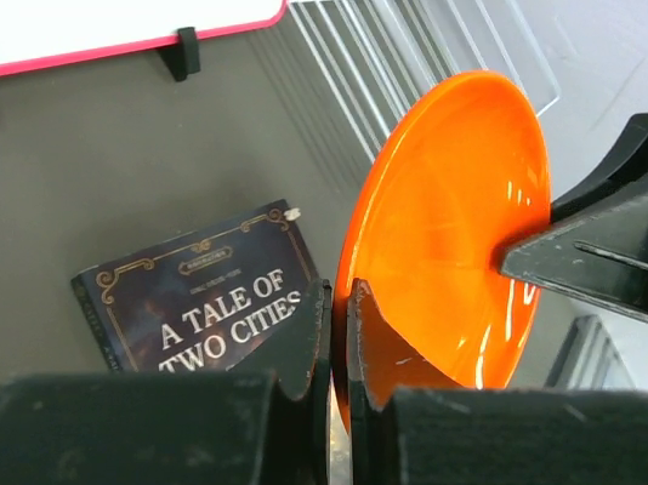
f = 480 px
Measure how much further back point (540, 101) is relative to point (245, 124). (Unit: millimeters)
Roughly 288 mm.
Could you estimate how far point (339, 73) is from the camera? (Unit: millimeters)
Roughly 481 mm.
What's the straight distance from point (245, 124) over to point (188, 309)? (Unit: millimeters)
Roughly 168 mm.
